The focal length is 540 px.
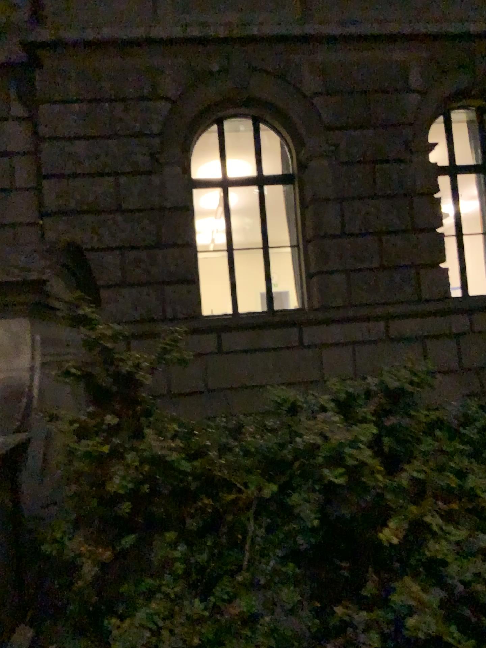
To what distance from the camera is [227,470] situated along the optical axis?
1.91 m

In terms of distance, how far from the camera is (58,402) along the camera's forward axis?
12.8 ft

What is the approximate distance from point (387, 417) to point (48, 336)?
276cm

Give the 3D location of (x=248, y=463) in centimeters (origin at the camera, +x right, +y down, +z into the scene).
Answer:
(2, 52, 192)

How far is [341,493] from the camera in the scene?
135 centimetres

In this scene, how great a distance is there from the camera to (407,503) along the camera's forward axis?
4.71 ft

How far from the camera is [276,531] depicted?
189 centimetres

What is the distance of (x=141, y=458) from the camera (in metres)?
1.76

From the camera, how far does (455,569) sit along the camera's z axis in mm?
1224

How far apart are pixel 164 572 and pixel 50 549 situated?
0.48 meters

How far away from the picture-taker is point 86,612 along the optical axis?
7.95ft

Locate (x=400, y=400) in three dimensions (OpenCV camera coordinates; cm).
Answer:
(45, 24, 155)

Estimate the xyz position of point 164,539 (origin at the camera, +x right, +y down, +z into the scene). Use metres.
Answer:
(-0.26, 0.76, 1.85)

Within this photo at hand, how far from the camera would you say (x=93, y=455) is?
1736 mm

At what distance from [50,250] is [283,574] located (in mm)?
2563
